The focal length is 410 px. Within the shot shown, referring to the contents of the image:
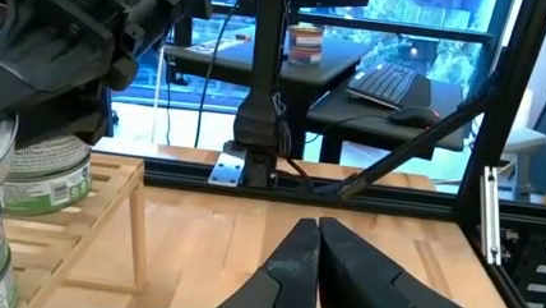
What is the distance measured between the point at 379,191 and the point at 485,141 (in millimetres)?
197

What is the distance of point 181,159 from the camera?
79.8 cm

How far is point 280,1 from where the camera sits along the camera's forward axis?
582mm

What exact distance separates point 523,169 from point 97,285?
138.1cm

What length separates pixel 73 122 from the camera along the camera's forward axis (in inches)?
9.66

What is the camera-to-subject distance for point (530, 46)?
1.859 ft

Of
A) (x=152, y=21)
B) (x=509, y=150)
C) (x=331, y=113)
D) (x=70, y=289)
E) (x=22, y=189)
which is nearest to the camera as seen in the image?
(x=152, y=21)

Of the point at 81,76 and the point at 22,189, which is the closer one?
the point at 81,76

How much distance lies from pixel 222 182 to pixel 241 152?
0.340ft

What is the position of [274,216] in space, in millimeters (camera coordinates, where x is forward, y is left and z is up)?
(658, -3, -100)

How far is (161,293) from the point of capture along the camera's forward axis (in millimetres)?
483

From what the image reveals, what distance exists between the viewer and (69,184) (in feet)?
0.998

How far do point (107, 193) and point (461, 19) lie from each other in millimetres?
3635

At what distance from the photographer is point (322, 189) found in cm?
71.9

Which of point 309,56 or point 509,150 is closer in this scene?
point 309,56

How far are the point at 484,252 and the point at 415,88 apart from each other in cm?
66.9

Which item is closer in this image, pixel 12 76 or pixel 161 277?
pixel 12 76

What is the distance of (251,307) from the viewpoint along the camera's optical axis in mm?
61

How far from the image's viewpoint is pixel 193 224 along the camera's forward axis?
0.617 m

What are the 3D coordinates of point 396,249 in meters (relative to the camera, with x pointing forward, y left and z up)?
(0.611, -0.184, -0.143)

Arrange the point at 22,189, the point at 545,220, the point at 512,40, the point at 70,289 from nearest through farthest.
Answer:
the point at 22,189, the point at 70,289, the point at 512,40, the point at 545,220

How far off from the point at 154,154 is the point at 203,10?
1.720 feet

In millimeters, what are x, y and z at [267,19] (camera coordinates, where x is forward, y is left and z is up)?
(595, 8, 191)
